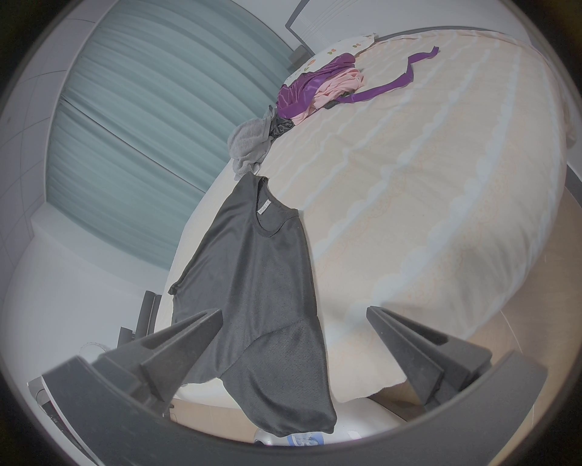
Operator: What's the z-distance of the spot at [262, 104] from the camera in mm?
Robot: 1232
Operator: Could you estimate how far the spot at [254, 265] is from the camera in mm?
Robot: 229
Operator: The spot at [253, 158] — depth in mm?
Robot: 453
Operator: For my depth test, please say which of the spot at [250, 310] and the spot at [356, 277] is the farther object.
Robot: spot at [250, 310]
Operator: Is the spot at [181, 122] less than 2100 millimetres from the camera? Reply YES or NO.
Robot: YES
Operator: What's the z-distance of the spot at [243, 108] from the camera in mm?
Robot: 1211
Operator: Q: distance between the spot at [250, 310] and the spot at [262, 104] in mm?
Robot: 1698
Operator: Measure how far the spot at [356, 277] and the spot at [181, 122] are from each other. Report lengths in mm.
Robot: 1819
